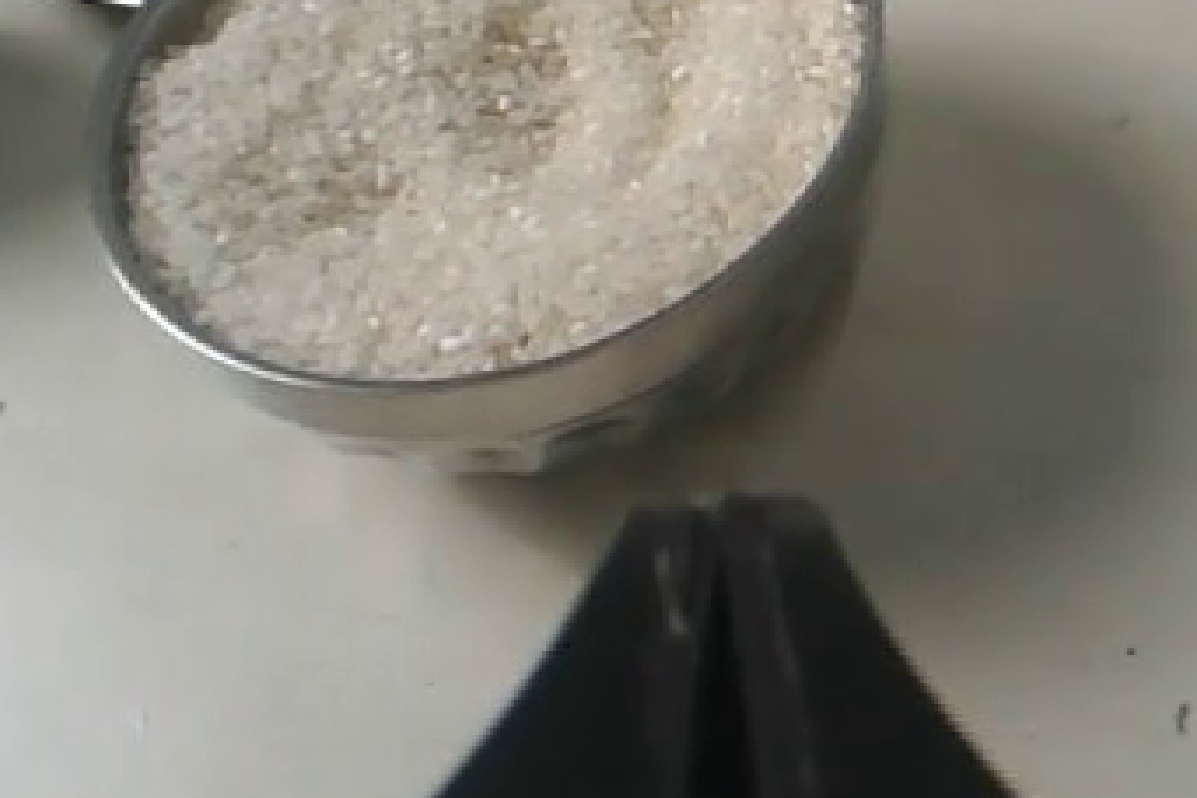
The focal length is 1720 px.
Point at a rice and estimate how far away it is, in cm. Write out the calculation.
Position in the image: (502, 103)
Edge pixels: (134, 119), (841, 119)
Size in pixels = 841 - 134 = 707 px
True size ≈ 12.4 cm
Distance from the camera = focal length × true size / size in pixels = 1720 × 12.4 / 707 = 30.2 cm
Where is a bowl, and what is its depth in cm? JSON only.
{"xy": [673, 365], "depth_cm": 26.2}
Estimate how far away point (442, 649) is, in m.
0.296
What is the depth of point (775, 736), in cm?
8.6
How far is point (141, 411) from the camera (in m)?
0.340
